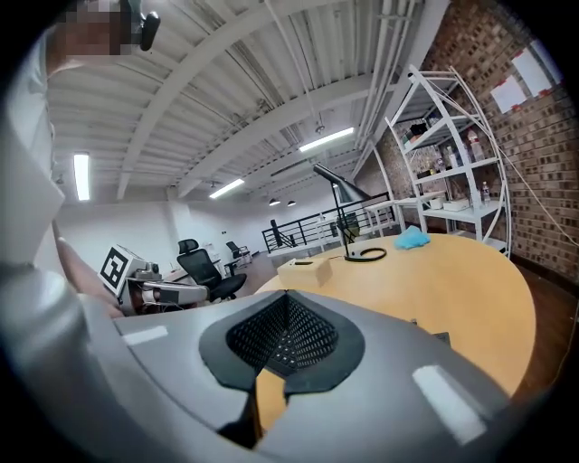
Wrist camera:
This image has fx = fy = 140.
**At what distance from the camera does the point at (336,292) appear? In m, please. Number only.**
0.42

**How far is the point at (181,272) from where the picture was taken? In m, please. Number only.**
2.33

**What's the z-distance of the point at (284,272) from the camera? In m, please. Number only.**
0.60

**Find the distance between the point at (245,116) and the camera. In m, please. Number only.**
1.87

**What's the z-distance of the point at (294,154) from the camera? In m, please. Number only.**
3.70

**Find the distance between the point at (299,284) and the camera. In m, please. Number only.**
0.55

**How far does the point at (181,272) sit from the point at (299,284)? In m, please. Number only.**
3.02

